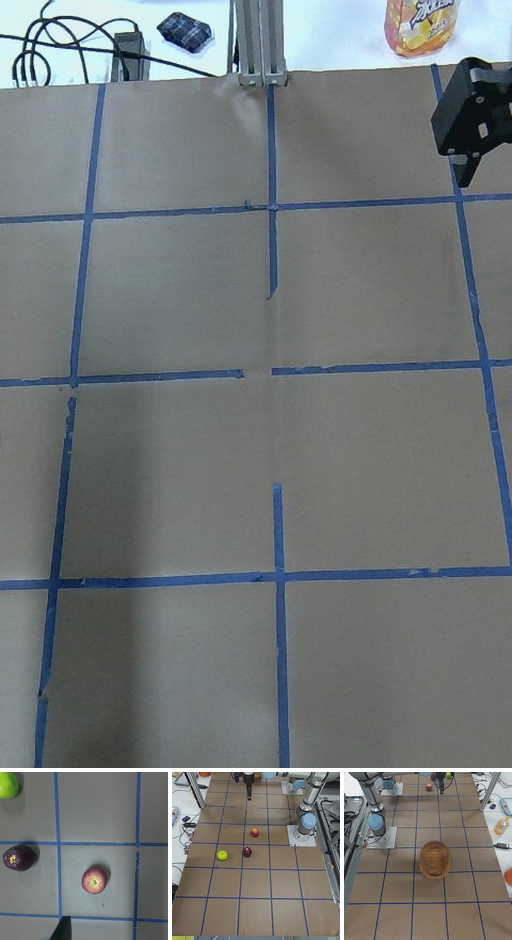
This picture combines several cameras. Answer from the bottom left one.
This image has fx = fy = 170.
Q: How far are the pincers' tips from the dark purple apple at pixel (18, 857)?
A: My estimate: 38.3 centimeters.
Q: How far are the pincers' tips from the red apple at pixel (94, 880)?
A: My estimate: 30.5 centimeters.
